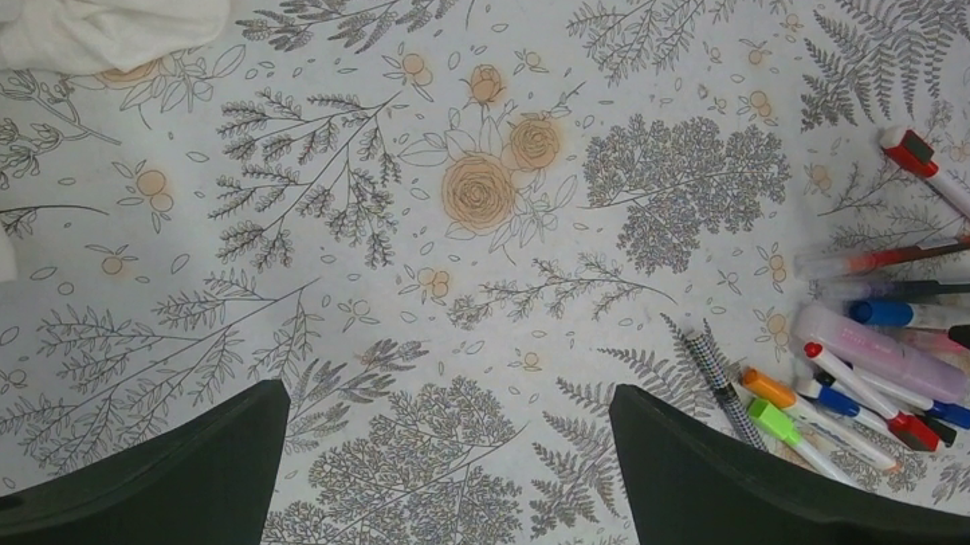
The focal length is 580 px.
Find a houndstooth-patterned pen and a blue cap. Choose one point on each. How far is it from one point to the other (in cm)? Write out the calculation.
Houndstooth-patterned pen: pixel (699, 342), depth: about 32.9 cm
Blue cap: pixel (872, 312), depth: about 34.7 cm
Gap in the image plane: about 11.5 cm
Depth gap = 34.7 - 32.9 = 1.8 cm
Distance = sqrt(gap in the image plane^2 + depth gap^2) = sqrt(11.5^2 + 1.8^2) = 11.6 cm
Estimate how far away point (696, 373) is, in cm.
33.5
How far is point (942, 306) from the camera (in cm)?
37.1
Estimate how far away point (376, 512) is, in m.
0.299
